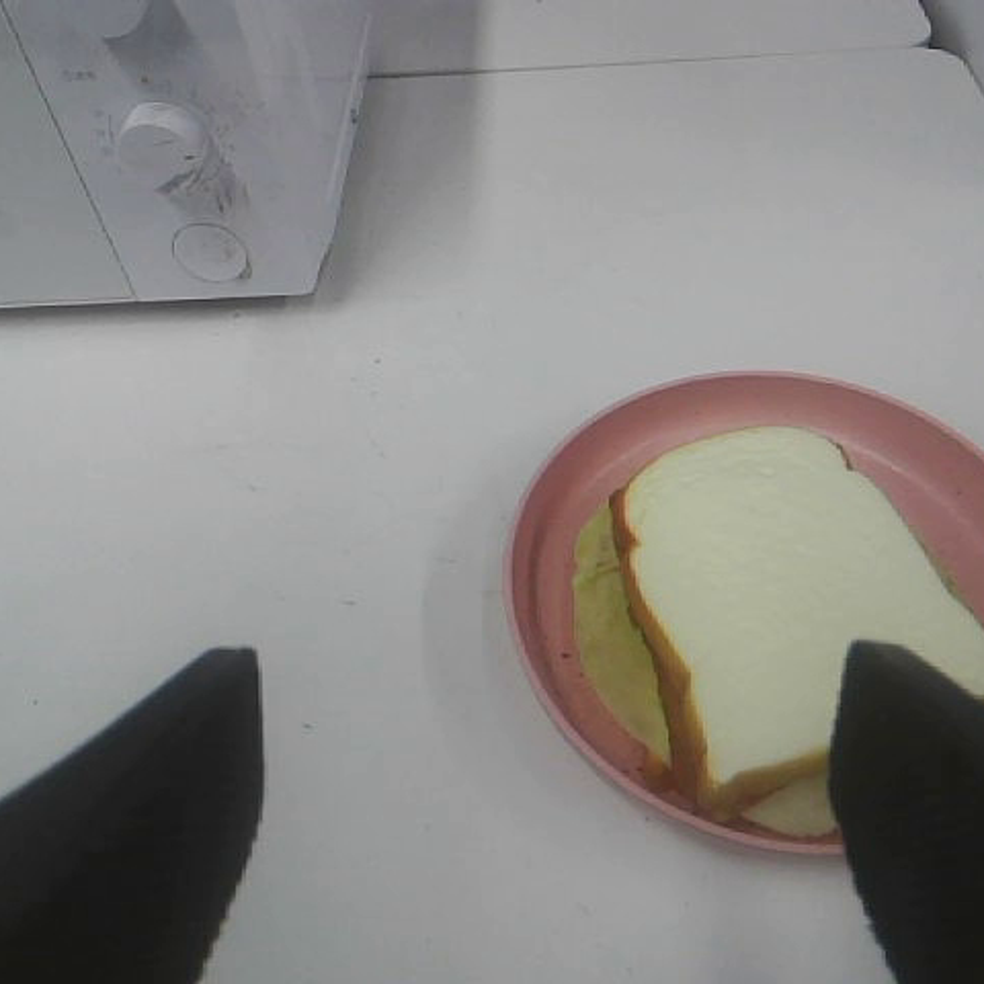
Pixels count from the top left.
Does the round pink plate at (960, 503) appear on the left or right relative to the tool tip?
Right.
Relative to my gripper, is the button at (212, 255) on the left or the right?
Left.
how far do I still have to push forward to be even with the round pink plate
28.1 cm.
